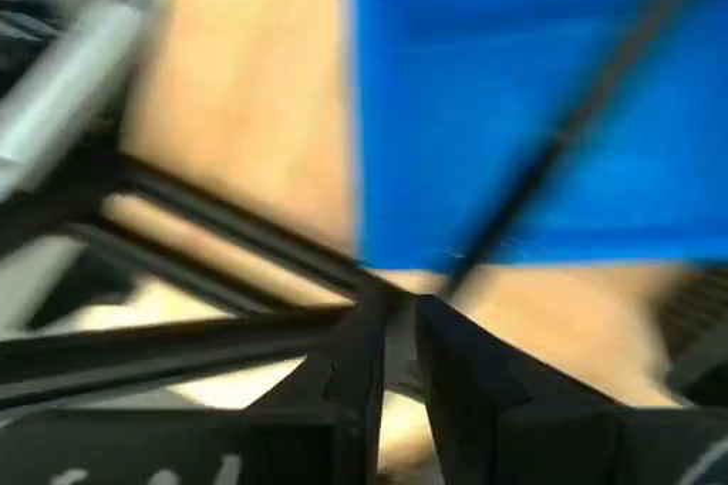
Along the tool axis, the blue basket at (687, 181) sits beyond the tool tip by 0.128m.
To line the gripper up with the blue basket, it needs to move 0.152m to the right.
